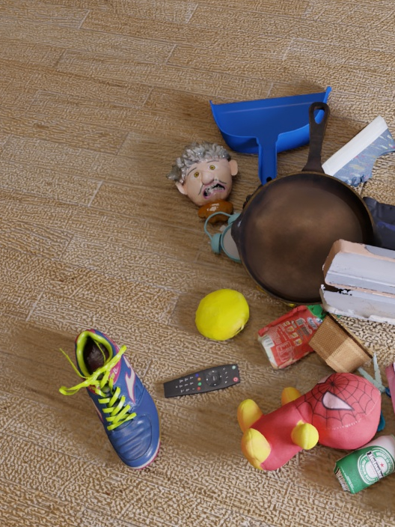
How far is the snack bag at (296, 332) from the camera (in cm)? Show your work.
Opposite edges: (265, 352), (325, 314)
Physical size ~ 11.7 cm
Size in the image = sqrt((325 - 265)**2 + (352 - 314)**2) = 71 px
Focal length ~ 690 px
Depth = focal length * physical size / size in the image = 690 * 11.7 / 71 = 113.7 cm
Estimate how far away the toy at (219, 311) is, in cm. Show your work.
Opposite edges: (195, 314), (249, 314)
Physical size ~ 9.1 cm
Size in the image = 249 - 195 = 54 px
Depth = focal length * physical size / size in the image = 690 * 9.1 / 54 = 116.3 cm
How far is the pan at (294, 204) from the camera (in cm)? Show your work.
Opposite edges: (329, 112), (236, 251)
Physical size ~ 28.2 cm
Size in the image = sqrt((329 - 236)**2 + (251 - 112)**2) = 167 px
Depth = focal length * physical size / size in the image = 690 * 28.2 / 167 = 116.5 cm
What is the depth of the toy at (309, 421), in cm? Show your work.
Opposite edges: (241, 439), (381, 403)
Physical size ~ 21.3 cm
Size in the image = sqrt((381 - 241)**2 + (439 - 403)**2) = 145 px
Depth = focal length * physical size / size in the image = 690 * 21.3 / 145 = 101.4 cm
